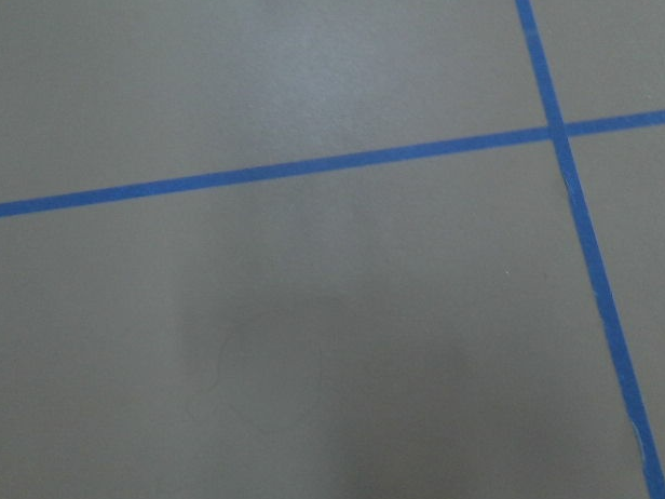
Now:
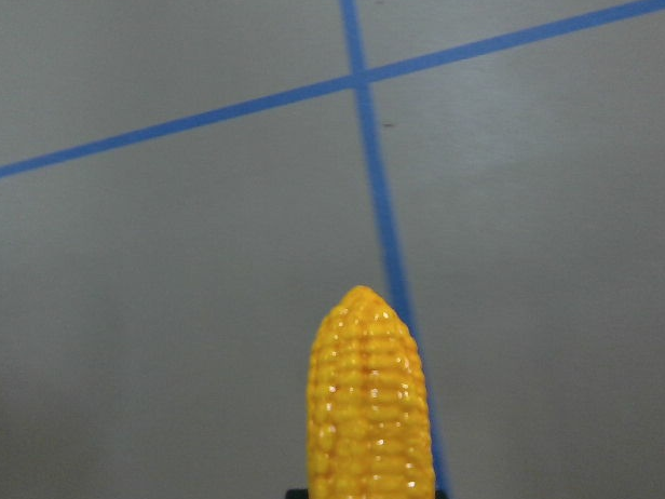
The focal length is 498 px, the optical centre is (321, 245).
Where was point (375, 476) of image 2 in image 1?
out of view
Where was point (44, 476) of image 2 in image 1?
out of view
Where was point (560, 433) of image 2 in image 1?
out of view
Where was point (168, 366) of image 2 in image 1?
out of view
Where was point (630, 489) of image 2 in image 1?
out of view
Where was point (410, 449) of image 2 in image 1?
out of view
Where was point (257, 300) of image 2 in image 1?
out of view
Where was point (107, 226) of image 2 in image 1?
out of view
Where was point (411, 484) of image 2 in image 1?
out of view
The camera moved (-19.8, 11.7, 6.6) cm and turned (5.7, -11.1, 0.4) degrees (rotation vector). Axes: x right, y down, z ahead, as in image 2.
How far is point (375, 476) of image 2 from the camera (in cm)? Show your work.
In image 1: out of view, so can't triangulate
Estimated depth ≈ 11.1 cm
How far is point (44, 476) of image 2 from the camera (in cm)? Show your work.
In image 1: out of view, so can't triangulate
Estimated depth ≈ 26.7 cm
